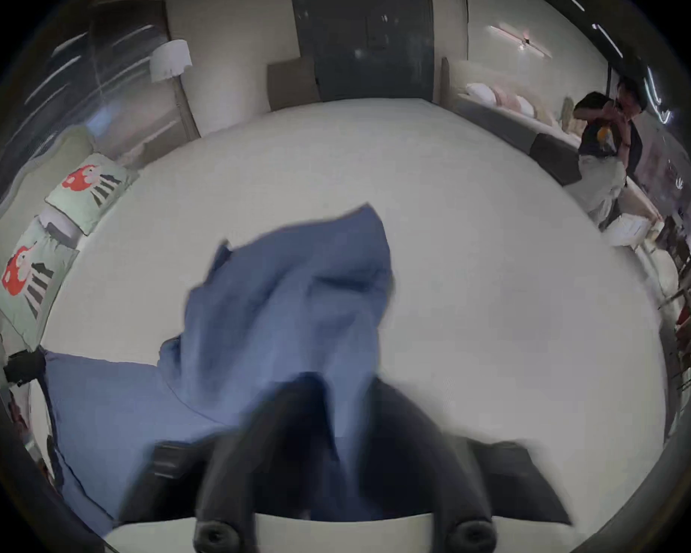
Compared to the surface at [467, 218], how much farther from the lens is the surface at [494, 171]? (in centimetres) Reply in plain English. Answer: Something like 7.3 centimetres.
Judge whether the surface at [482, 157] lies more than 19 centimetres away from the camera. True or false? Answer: True.
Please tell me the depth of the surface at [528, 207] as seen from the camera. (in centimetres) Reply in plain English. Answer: It's 21.2 centimetres away.
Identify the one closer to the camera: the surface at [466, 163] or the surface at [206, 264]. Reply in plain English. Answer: The surface at [206, 264] is closer.
